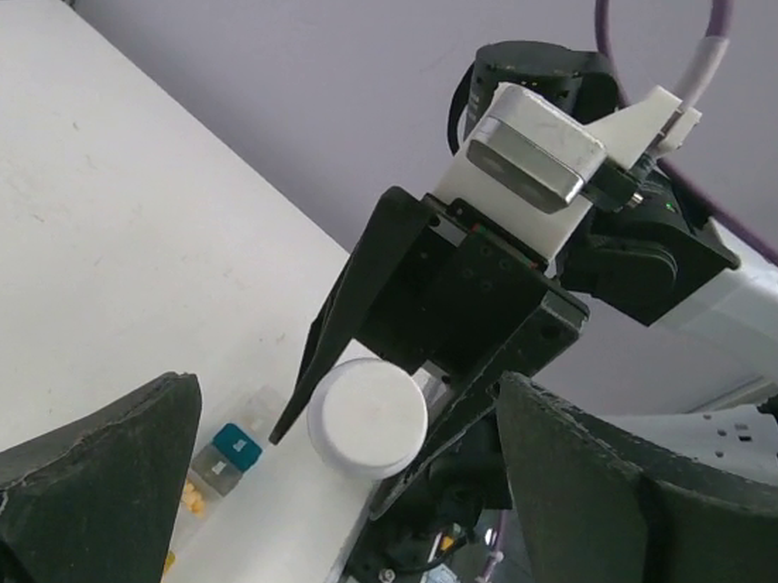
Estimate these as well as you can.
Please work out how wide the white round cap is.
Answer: about 4.4 cm
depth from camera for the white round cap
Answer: about 20.4 cm
